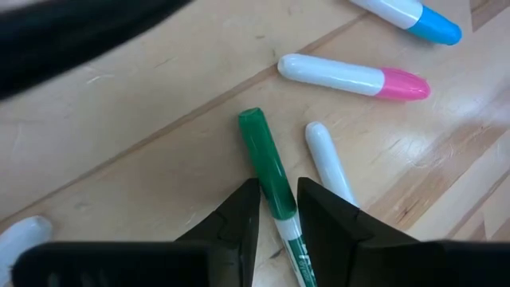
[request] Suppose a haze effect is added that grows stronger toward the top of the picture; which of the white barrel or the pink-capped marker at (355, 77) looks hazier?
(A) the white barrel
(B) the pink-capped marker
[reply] (B) the pink-capped marker
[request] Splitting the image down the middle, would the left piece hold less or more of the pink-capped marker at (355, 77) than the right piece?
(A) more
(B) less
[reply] (B) less
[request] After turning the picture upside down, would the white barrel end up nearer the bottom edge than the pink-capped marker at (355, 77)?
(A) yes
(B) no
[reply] (B) no
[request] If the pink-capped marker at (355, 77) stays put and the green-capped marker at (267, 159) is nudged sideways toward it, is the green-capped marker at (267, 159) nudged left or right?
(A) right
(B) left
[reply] (A) right
